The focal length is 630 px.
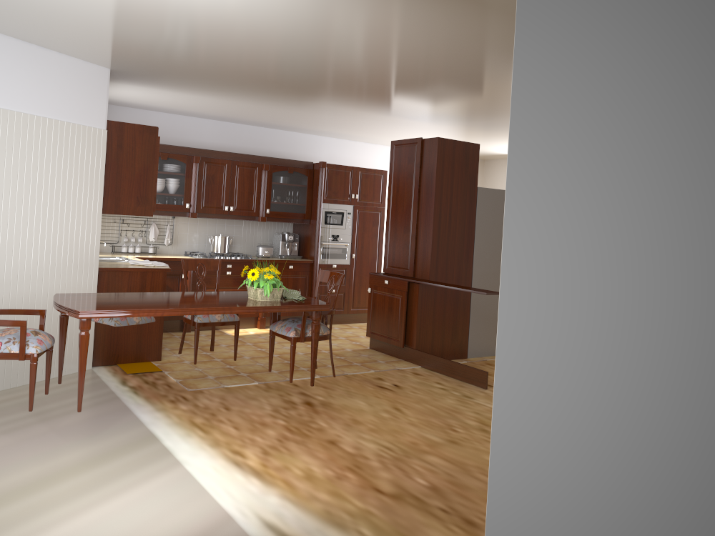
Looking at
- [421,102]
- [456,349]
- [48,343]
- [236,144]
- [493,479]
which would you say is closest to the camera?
[493,479]

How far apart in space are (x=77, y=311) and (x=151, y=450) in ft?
2.86

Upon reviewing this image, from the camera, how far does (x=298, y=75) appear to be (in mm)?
4874

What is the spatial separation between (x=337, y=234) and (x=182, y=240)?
1895 millimetres

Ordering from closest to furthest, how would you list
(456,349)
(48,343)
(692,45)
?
(692,45) → (48,343) → (456,349)

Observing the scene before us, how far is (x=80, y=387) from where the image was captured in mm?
3480

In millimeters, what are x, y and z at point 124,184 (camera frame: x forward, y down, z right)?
(5291, -702, -1967)

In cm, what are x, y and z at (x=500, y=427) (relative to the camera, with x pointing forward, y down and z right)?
(158, 39, 35)

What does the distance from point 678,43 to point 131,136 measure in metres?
4.48

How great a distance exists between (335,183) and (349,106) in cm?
192

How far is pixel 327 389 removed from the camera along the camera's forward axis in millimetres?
5063

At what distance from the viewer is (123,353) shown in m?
5.42

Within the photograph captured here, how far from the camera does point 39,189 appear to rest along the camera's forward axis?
180 inches

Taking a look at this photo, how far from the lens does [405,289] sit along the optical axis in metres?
6.15

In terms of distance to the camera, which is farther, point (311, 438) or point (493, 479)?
point (311, 438)

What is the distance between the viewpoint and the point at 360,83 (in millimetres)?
5020

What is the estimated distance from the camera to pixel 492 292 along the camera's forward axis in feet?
17.4

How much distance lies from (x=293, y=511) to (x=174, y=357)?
3127 millimetres

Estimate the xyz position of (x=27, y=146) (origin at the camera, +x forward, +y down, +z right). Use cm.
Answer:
(445, -87, -235)

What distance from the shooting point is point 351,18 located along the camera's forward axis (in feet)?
11.2

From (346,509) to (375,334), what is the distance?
357cm

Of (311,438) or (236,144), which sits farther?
(236,144)

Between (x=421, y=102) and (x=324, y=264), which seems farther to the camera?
(x=324, y=264)
